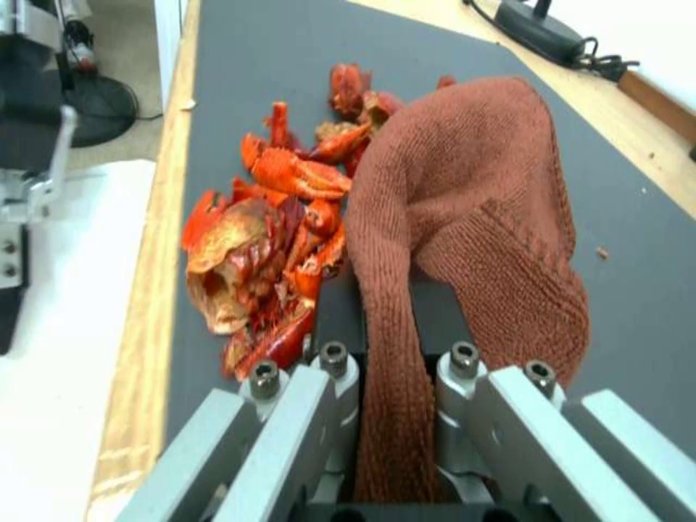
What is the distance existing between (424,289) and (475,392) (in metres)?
0.036

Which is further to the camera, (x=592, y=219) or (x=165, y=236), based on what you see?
(x=592, y=219)

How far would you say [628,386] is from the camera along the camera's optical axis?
0.172 meters

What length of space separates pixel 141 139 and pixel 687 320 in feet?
4.884

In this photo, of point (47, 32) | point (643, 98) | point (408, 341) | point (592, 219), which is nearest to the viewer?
point (408, 341)

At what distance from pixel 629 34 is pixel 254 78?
719mm

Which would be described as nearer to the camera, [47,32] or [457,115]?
[457,115]

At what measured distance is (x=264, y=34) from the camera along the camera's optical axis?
0.309 m

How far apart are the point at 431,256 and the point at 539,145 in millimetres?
60

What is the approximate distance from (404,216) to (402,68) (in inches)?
10.26

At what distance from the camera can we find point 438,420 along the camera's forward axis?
0.088 metres

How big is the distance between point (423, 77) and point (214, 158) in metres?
0.228

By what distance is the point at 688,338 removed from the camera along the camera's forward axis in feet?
0.686

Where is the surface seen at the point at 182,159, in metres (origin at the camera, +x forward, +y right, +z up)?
(0.183, -0.084, 0.040)

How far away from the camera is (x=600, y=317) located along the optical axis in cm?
19.9

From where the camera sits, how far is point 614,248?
0.248 m

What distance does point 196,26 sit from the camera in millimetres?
281

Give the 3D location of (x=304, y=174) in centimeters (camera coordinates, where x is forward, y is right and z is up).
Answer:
(17.0, -2.0, 3.2)

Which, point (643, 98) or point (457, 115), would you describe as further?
point (643, 98)

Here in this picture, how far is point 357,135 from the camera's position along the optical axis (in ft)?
0.684

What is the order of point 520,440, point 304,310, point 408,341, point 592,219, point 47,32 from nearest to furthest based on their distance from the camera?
point 520,440 < point 408,341 < point 304,310 < point 47,32 < point 592,219

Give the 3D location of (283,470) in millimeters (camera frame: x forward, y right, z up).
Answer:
(60, -11, -26)

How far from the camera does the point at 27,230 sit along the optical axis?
0.208 metres
